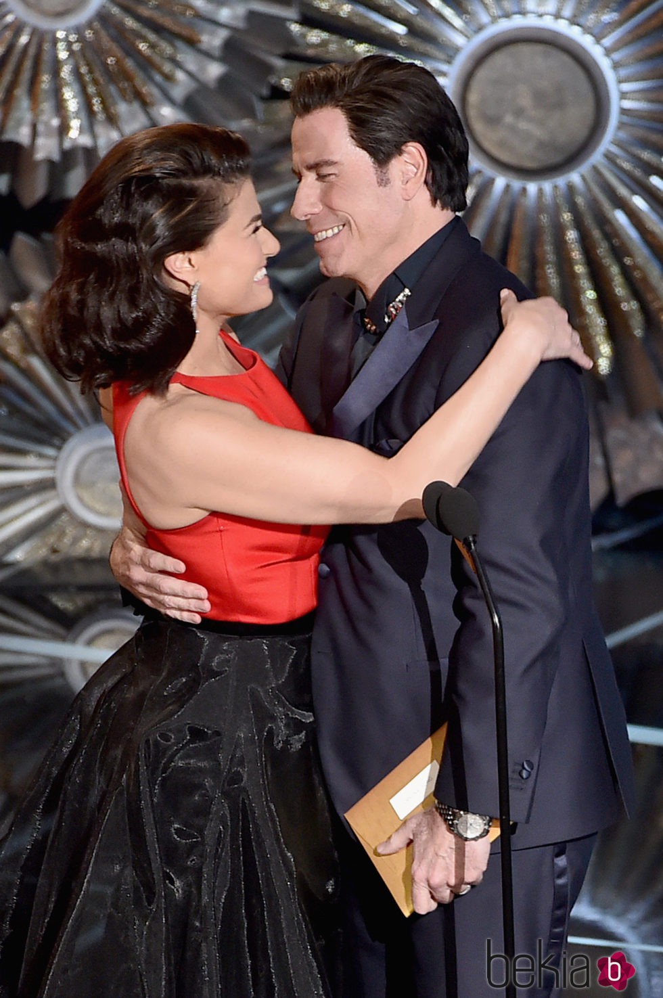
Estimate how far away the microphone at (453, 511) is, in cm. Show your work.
Edges: (447, 483), (447, 536)
Real span across the view: about 5.7 cm
Span in the image = 536 - 483 = 53 px
Focal length: about 5250 px
Distance = focal length * real span / span in the image = 5250 * 5.7 / 53 = 564.6 cm
